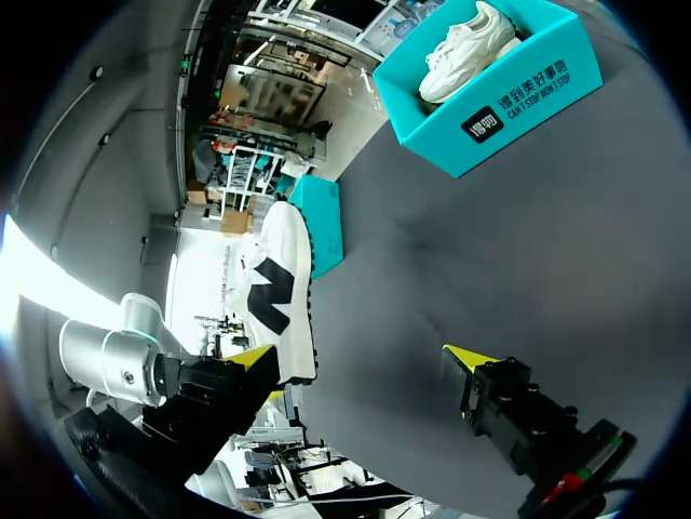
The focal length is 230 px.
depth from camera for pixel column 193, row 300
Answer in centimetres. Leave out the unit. 363.5
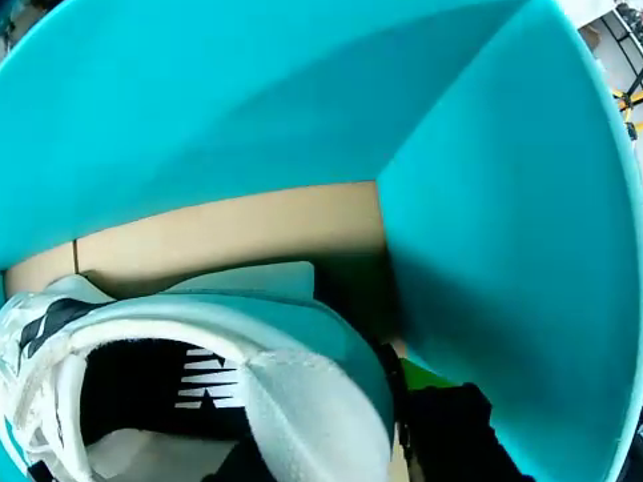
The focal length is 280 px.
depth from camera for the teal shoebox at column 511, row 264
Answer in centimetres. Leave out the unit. 6.1
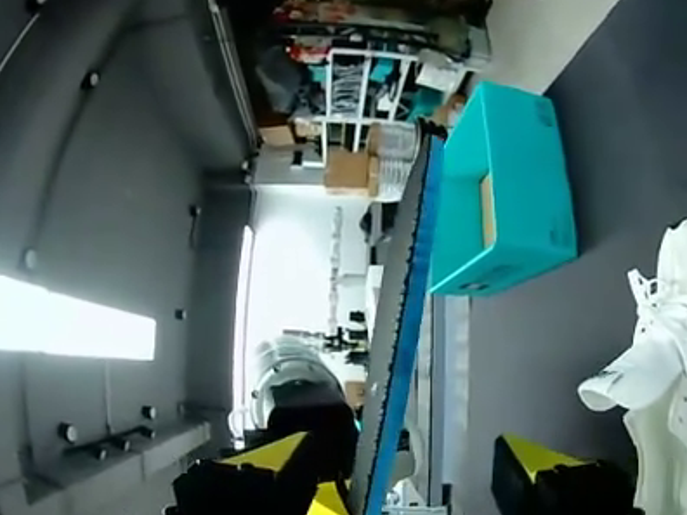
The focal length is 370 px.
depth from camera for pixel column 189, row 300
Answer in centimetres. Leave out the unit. 486.5
